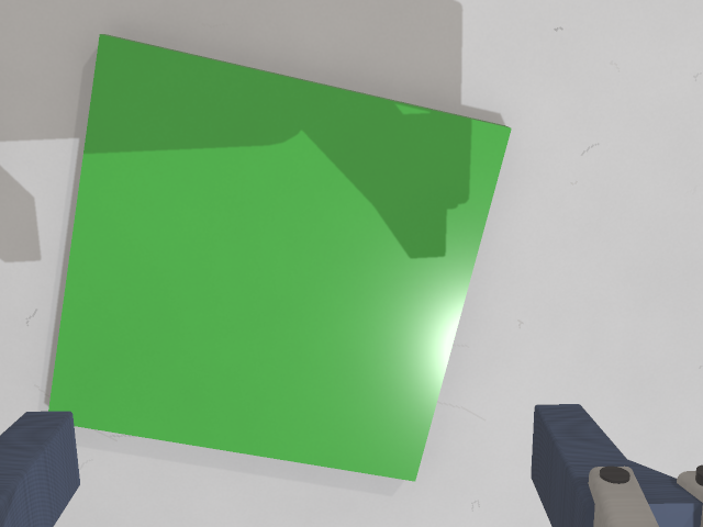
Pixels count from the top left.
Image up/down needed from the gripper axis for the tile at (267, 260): up
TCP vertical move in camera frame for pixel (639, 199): up
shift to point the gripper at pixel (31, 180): 72 millimetres to the left, 43 millimetres up
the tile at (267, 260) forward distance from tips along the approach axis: 59 millimetres
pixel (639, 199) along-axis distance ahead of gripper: 71 millimetres
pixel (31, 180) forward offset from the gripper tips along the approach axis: 61 millimetres
